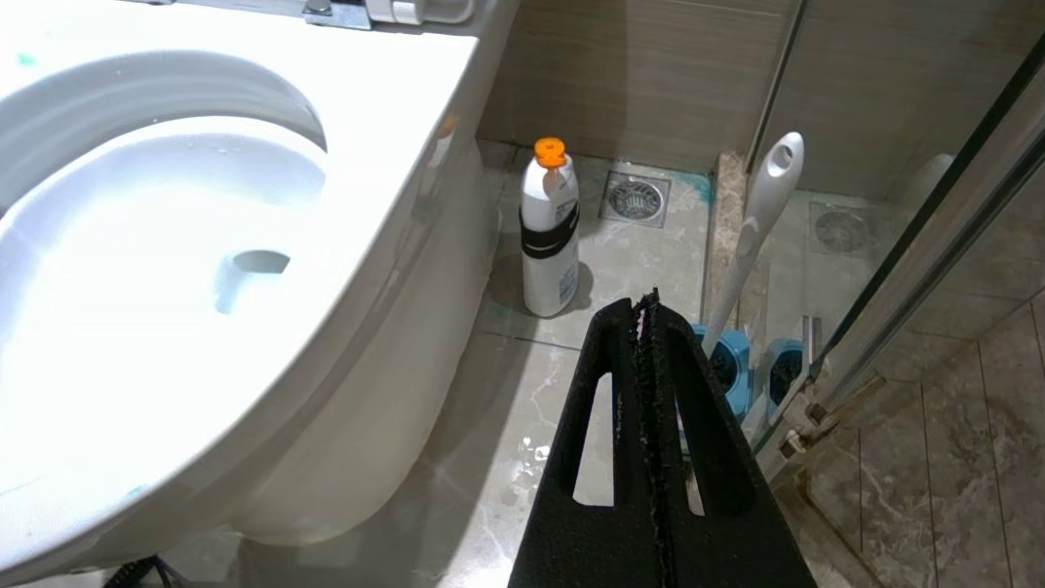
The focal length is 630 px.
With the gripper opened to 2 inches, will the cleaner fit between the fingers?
No
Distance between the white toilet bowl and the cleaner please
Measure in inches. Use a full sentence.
The Euclidean distance from the white toilet bowl to the cleaner measures 15.8 inches.
